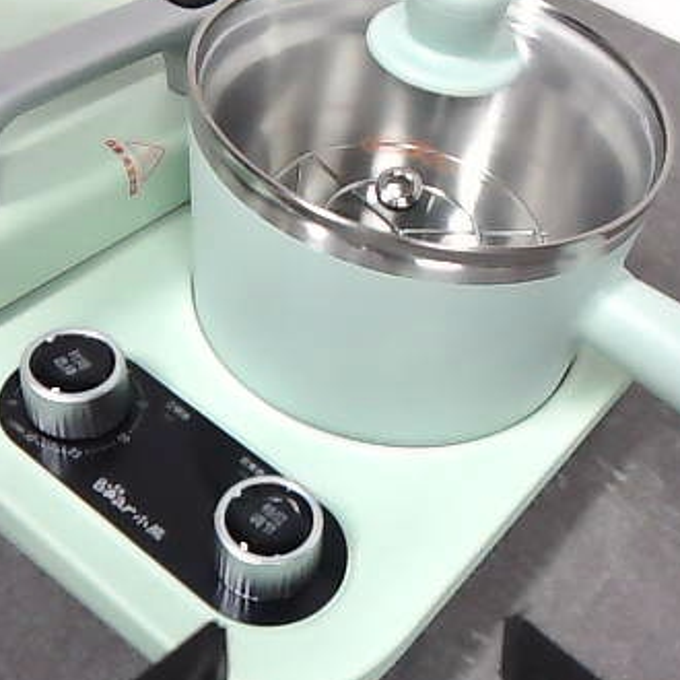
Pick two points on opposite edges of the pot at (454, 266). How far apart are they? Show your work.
True size ≈ 17.3 cm
Opposite edges: (297, 415), (547, 4)
Apparent size = √((547 − 297)² + (415 − 4)²) = 481 px
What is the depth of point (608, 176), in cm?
32.1
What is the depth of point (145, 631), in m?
0.275
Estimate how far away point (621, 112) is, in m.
0.323
